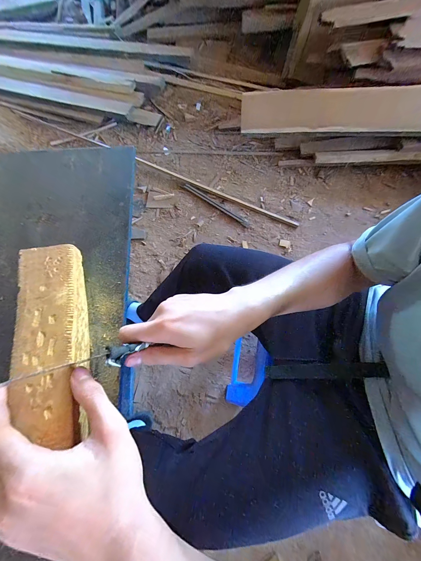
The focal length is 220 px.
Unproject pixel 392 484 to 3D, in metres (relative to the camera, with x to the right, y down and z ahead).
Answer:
(0.272, 0.304, 0.327)

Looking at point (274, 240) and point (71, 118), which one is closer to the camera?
point (274, 240)

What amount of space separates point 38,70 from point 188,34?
1.08 meters

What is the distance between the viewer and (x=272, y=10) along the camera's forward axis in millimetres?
1212

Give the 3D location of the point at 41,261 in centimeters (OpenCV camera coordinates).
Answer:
(-17.6, -2.0, 22.9)

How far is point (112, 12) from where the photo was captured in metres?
1.66

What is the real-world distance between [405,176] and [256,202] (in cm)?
77.8

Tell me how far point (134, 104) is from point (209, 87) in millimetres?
523

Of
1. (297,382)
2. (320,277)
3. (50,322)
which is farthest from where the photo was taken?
(297,382)

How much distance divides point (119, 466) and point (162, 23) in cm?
256.1

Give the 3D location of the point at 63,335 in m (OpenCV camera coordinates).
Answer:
(-0.138, 0.051, 0.205)

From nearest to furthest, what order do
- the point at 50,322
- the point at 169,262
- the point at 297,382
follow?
1. the point at 50,322
2. the point at 297,382
3. the point at 169,262

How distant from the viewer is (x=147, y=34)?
1724 mm

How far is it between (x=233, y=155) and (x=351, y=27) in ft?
2.34

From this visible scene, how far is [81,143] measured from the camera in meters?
1.37

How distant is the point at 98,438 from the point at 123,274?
16.7 cm

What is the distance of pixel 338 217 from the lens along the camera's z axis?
1.17 metres

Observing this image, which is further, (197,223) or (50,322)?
(197,223)

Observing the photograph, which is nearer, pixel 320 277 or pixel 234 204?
pixel 320 277

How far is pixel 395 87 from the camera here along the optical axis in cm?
104.5

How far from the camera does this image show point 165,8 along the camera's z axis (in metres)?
1.54

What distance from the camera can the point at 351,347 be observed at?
395mm

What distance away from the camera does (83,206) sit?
0.996 feet
